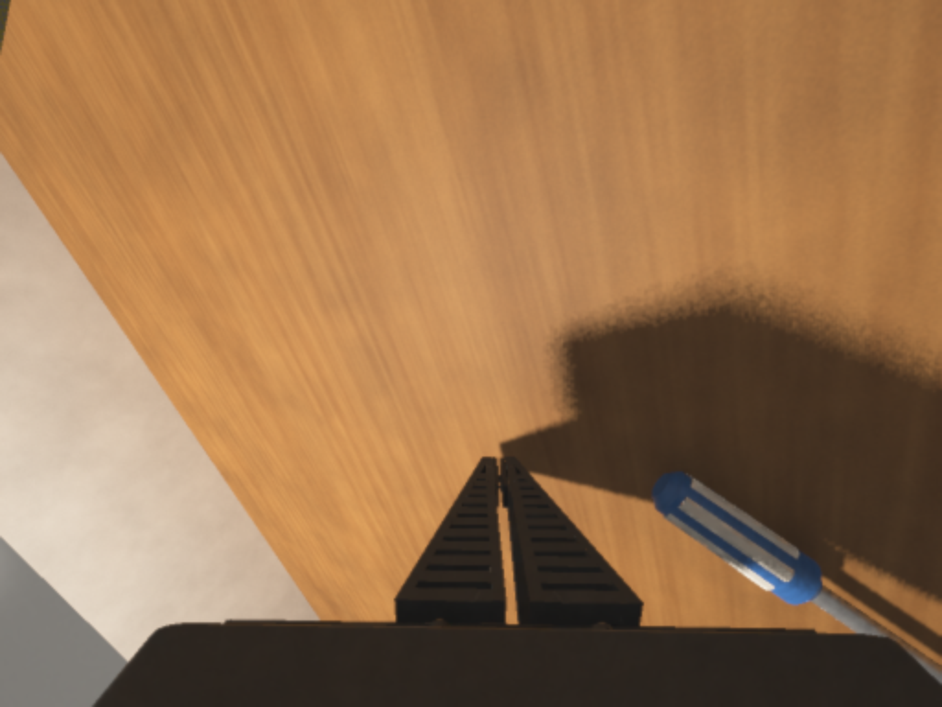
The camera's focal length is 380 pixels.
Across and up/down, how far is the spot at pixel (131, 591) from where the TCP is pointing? 13.0in to the left, 8.9in down
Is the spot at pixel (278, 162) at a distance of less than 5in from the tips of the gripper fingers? No
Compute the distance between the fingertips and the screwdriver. Around 3.5in
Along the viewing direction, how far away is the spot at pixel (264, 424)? Around 11.4in
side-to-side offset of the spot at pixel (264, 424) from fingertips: 6.7in to the left
